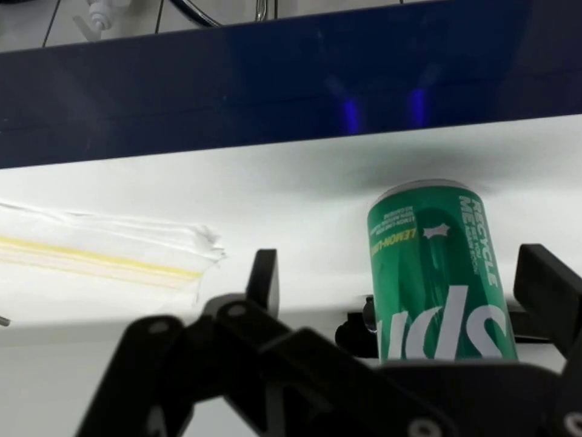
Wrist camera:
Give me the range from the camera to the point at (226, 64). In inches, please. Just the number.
8.0
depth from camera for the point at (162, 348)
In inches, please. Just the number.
3.9
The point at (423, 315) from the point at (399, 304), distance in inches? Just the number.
0.5
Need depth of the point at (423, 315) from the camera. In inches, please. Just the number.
6.9
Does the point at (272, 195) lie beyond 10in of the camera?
no
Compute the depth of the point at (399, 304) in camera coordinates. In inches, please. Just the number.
7.3
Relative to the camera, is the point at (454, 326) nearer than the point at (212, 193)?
yes
